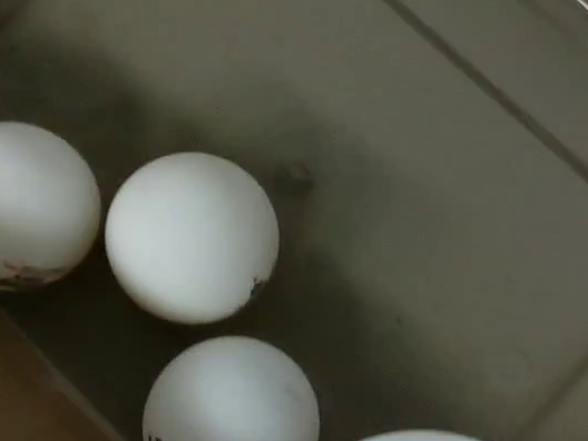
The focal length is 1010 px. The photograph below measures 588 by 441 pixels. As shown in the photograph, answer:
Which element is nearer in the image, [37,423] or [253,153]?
[37,423]

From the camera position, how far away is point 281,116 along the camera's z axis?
271mm

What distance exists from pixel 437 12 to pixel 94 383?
13.2cm

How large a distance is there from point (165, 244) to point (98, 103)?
6.6 cm

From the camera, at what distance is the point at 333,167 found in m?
0.266

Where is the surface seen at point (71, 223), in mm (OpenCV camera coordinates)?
(-50, 1, 237)

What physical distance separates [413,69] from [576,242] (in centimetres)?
6.3

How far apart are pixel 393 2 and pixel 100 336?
0.117 m

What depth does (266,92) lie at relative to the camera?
0.273 meters

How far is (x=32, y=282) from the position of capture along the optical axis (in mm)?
242

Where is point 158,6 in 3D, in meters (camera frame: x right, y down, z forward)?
(-0.036, -0.058, 0.283)

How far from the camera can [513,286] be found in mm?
252

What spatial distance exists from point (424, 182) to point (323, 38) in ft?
0.158

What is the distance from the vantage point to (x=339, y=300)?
0.257 metres

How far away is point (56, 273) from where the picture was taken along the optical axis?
0.241 meters

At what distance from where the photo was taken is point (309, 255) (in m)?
0.261

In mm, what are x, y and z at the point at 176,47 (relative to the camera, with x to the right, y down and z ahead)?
(-31, -46, 279)

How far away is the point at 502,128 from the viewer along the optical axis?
262 mm

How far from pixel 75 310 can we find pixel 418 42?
0.114 meters

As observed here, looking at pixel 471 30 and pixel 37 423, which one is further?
pixel 471 30
